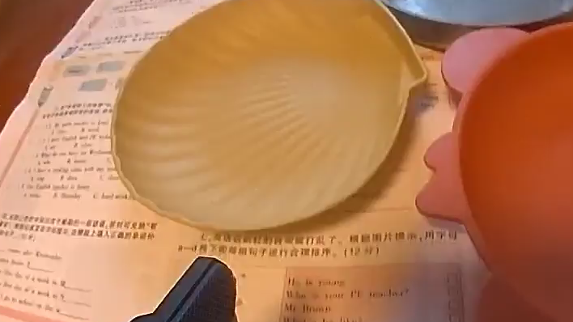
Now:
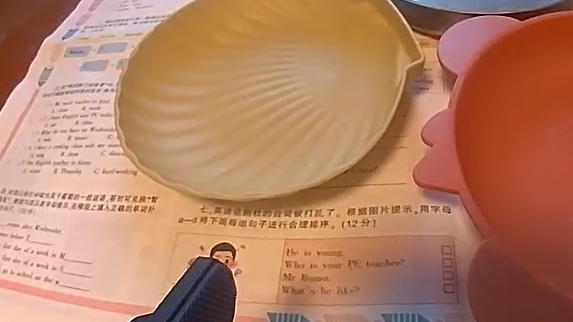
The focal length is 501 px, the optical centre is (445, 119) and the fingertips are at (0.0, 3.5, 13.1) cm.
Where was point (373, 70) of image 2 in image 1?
[375, 89]
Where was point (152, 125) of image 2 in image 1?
[148, 150]
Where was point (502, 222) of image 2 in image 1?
[509, 249]
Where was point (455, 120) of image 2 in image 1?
[460, 142]
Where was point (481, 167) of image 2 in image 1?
[487, 190]
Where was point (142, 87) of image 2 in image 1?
[138, 110]
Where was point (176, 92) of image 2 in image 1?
[172, 114]
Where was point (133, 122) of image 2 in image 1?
[128, 147]
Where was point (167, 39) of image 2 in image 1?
[165, 58]
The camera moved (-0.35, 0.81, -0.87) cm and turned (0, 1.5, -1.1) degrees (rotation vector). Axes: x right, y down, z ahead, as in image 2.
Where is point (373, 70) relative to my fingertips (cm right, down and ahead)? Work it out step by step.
In image 1: (375, 89)
Lens distortion: small
Corrected for the turn = (375, 89) rotated by (0, -1.5, 1.1) degrees = (362, 87)
Shift in y = 87 − 70 = 17 px
Pixels from centre = 87 − 119 = -32 px
Depth = (focal length × move down − pixels from centre × move ahead) / shift = (501 × 0.81 − (-32) × (-0.87)) / 17 = (405.81 − 27.84) / 17 = 377.97 / 17 = 22.2 cm
Right of the camera = (x − centre x) × depth / focal length = (373 − 445) × 22.2 / 501 = -3.2 cm
Down from the camera = (y − centre y) × depth / focal length = (70 − 119) × 22.2 / 501 = -2.2 cm
Offset = (right, down, depth) − fingertips = (-3.2, -2.2, 22.2) − (0.0, 3.5, 13.1) = (-3.2, -5.7, 9.1) cm
Would the fingertips close on that exact spot? no
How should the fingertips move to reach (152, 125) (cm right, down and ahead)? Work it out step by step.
In image 1: (148, 150)
Lens distortion: noticeable, but triangulation still works here
Corrected for the turn = (148, 150) rotated by (0, -1.5, 1.1) degrees = (129, 145)
Shift in x = 129 − 152 = -23 px
Pixels from centre = 129 − 445 = -316 px
Depth = (focal length × move right − pixels from centre × move ahead) / shift = (501 × (-0.35) − (-316) × (-0.87)) / (-23) = (-175.35 − 274.92) / (-23) = -450.27 / (-23) = 19.6 cm
Right of the camera ≈ -13.1 cm
Down from the camera ≈ 0.3 cm
Offset = (right, down, depth) − fingertips = (-13.1, 0.3, 19.6) − (0.0, 3.5, 13.1) = (-13.1, -3.2, 6.5) cm
Would the fingertips close on that exact spot? no
